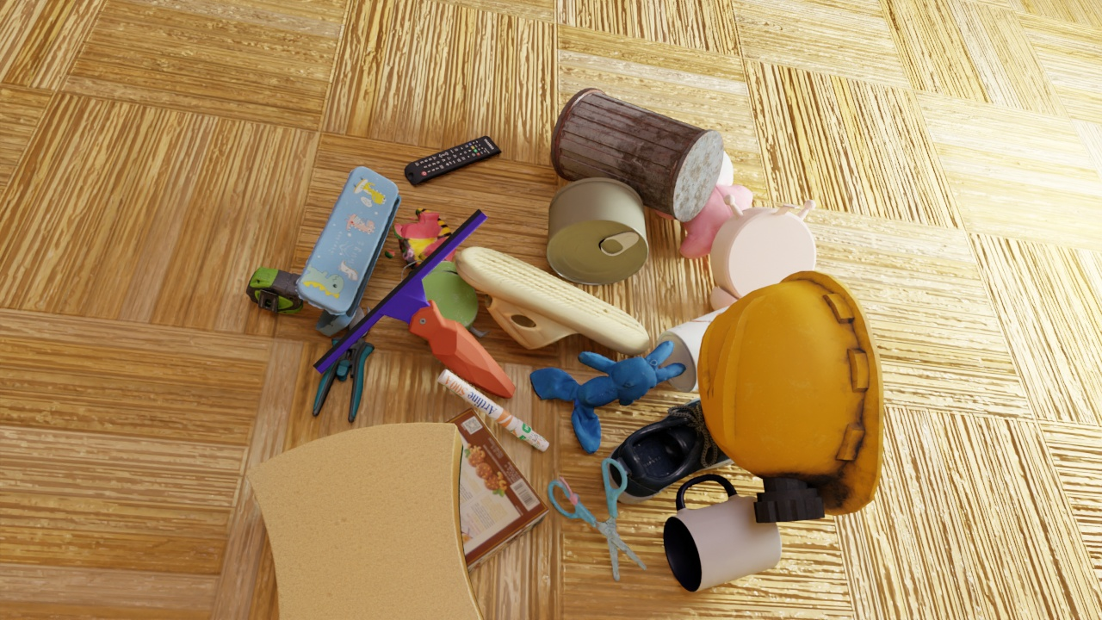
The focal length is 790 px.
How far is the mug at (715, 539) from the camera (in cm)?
84.3
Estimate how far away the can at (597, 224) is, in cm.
100.7
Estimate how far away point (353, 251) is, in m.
0.894
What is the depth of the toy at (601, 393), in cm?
91.0
